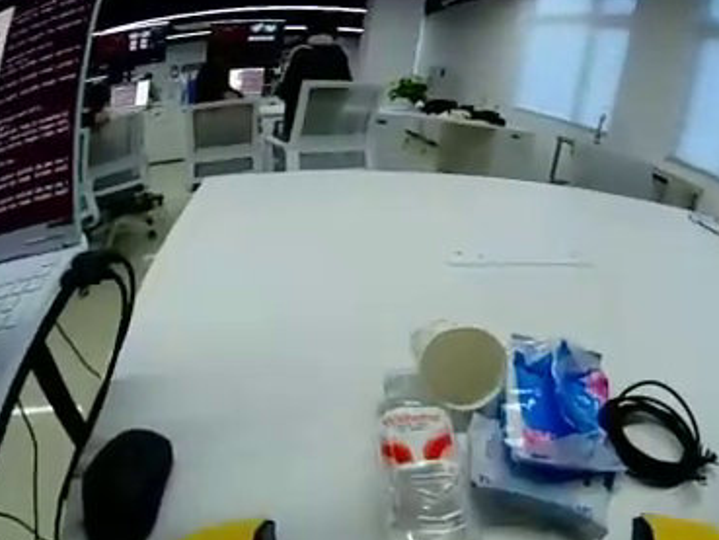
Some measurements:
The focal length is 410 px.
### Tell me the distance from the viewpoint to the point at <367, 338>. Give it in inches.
16.7 in, roughly.

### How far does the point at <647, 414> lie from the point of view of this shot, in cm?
It's 31.2 cm away.

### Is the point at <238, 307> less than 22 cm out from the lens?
nope

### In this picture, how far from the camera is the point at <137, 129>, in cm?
About 255.4 cm.

